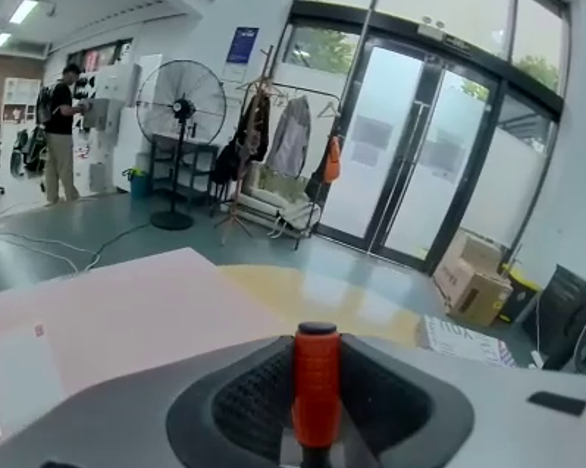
From the viewpoint of this photo, the screwdriver near (316, 379) is 0.08 metres away.
From the viewpoint of this photo, the surface at (127, 253) is 1.40 metres away.
From the viewpoint of this photo, the surface at (489, 162) is 1.86 metres away.
From the viewpoint of this photo, the surface at (154, 191) is 2.48 metres away.
From the viewpoint of this photo, the surface at (137, 65) is 1.98 metres away.
